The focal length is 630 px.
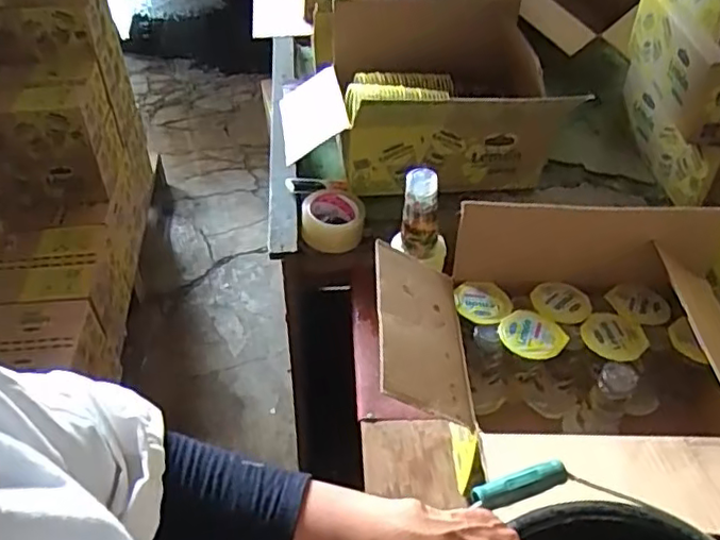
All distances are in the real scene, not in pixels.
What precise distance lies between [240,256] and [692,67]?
4.447 feet

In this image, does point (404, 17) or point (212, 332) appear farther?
point (212, 332)

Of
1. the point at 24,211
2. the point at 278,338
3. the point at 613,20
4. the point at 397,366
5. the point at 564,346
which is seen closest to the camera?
the point at 397,366

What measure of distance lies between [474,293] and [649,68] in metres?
0.60

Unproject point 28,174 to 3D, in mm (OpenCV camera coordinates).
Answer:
(-762, -219, 1454)

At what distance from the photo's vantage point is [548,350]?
2.447ft

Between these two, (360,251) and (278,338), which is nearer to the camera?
(360,251)

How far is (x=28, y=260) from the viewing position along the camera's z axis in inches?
54.56

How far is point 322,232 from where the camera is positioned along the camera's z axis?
97.0 centimetres

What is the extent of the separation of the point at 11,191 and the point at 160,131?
1.00m

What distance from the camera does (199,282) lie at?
1.89 meters

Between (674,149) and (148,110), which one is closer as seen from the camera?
(674,149)

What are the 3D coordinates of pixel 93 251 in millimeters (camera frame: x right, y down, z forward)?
(-597, -42, 1416)

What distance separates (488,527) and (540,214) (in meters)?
0.44

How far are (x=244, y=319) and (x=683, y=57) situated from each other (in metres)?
1.26

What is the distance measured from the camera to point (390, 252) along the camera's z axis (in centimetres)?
77.3

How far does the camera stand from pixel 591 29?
4.033 feet

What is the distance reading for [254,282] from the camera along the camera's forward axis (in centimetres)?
191.9

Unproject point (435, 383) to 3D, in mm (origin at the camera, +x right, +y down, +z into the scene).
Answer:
(80, 120, 672)

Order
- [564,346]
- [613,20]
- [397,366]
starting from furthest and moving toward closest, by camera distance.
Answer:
[613,20] > [564,346] > [397,366]

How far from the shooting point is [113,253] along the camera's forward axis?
1.54 metres

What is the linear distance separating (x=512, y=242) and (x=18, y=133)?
44.77 inches

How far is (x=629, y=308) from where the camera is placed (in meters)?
0.80
